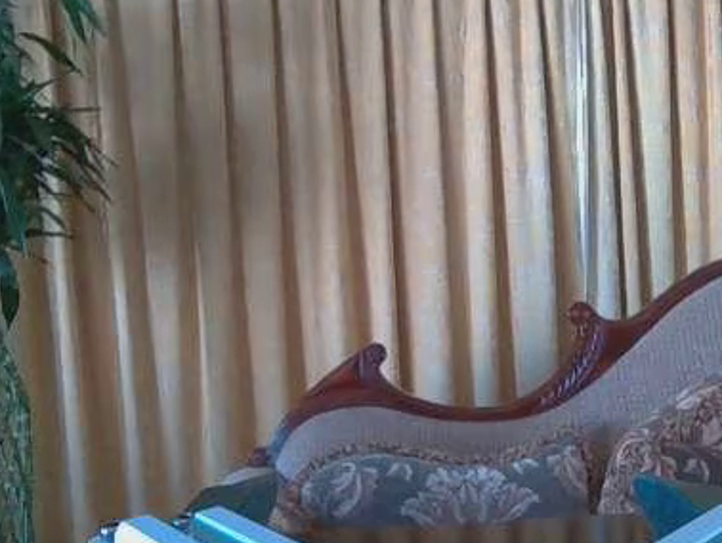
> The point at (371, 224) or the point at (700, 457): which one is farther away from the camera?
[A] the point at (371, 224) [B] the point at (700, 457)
[A]
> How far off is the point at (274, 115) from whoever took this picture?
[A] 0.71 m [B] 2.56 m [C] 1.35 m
[B]
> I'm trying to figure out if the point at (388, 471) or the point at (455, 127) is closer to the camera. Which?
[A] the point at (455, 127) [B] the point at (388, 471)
[B]
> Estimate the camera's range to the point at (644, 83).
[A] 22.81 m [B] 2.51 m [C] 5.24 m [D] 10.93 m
[B]
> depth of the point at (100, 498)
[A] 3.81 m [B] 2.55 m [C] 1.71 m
[B]
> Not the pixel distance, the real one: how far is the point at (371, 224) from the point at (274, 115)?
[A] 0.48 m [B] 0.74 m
[A]
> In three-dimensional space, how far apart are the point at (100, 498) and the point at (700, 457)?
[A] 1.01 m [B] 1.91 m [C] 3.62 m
[B]
